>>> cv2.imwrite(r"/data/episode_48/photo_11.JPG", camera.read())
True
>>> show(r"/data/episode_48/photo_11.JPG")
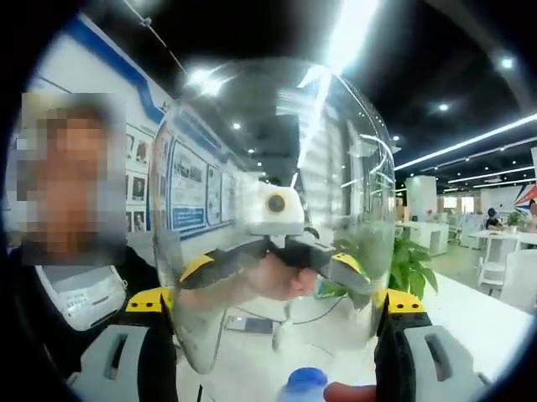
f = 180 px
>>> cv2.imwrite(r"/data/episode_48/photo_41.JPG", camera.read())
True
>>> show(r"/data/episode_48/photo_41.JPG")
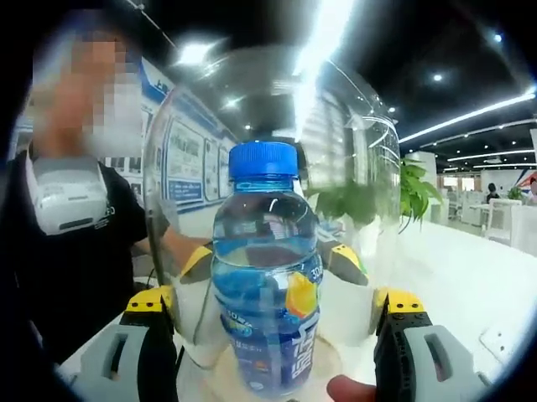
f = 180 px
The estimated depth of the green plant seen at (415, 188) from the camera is 0.31 metres.
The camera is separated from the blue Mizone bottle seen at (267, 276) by 0.08 metres.
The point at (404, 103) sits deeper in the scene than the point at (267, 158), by 2.18 metres.
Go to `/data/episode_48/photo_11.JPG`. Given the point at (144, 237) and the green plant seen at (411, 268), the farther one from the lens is the point at (144, 237).
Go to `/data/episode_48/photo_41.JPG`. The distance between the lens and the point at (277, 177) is 0.09 metres.
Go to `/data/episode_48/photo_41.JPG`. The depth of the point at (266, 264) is 0.08 metres.
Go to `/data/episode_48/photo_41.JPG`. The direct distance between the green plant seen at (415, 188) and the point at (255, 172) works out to 0.40 metres.
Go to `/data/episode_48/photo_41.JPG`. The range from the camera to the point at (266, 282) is 0.08 metres.
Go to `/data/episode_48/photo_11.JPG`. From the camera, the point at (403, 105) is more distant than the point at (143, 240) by 0.56 metres.
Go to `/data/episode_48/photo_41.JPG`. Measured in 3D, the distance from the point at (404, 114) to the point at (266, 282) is 4.14 metres.
